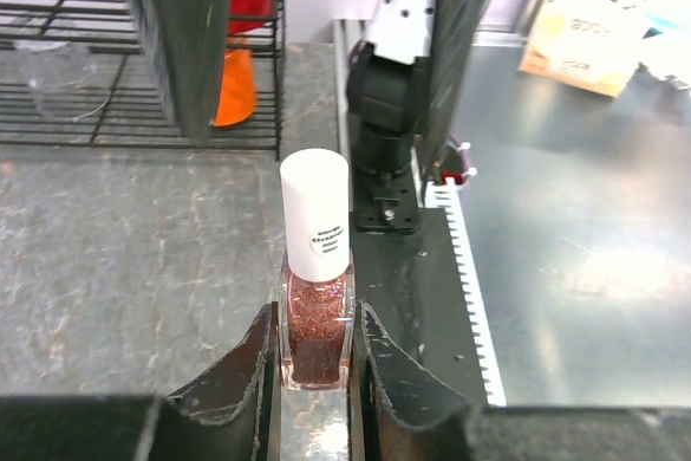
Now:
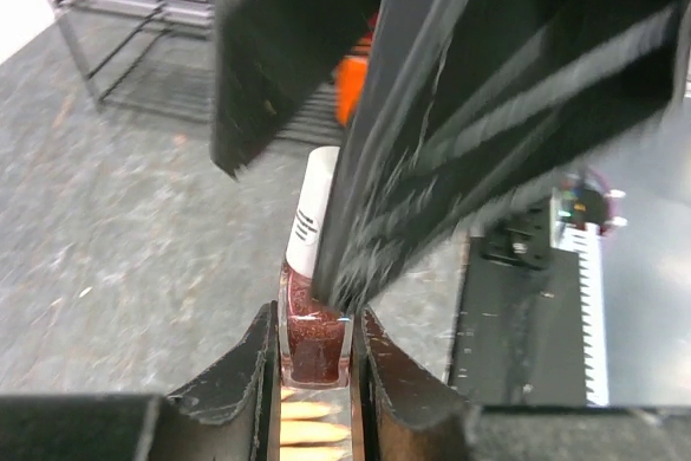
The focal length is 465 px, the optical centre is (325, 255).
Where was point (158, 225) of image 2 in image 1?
[2, 270]
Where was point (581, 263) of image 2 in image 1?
[448, 216]
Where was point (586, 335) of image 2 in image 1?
[464, 283]
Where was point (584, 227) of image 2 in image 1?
[444, 182]
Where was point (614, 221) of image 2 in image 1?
[469, 172]
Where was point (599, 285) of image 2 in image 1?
[465, 234]
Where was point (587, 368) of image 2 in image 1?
[470, 314]
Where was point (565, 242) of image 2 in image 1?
[429, 201]
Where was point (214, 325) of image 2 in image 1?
[92, 367]
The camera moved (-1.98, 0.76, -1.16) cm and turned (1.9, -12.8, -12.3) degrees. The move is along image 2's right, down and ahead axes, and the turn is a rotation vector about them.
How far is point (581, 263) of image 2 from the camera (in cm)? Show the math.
In image 1: (448, 216)
Lens distortion: small
Corrected for the turn = (448, 216) rotated by (-1.9, 12.8, 12.3) degrees = (572, 270)
Parallax in x = 572 − 581 = -9 px, too small to triangulate
Depth ≈ 47.3 cm
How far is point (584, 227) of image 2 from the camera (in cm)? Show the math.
In image 1: (444, 182)
Lens distortion: small
Corrected for the turn = (444, 182) rotated by (-1.9, 12.8, 12.3) degrees = (575, 233)
Parallax in x = 575 − 584 = -9 px, too small to triangulate
Depth ≈ 50.1 cm
